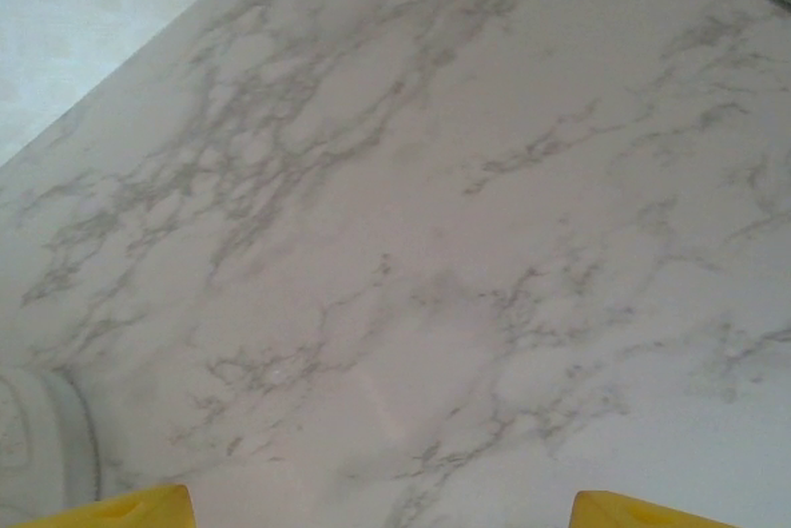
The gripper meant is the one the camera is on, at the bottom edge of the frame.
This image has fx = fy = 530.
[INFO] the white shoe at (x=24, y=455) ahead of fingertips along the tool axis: 7.4 inches
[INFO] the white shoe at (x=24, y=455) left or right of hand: left
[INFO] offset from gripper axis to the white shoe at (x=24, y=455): 8.8 inches left, then 5.7 inches down
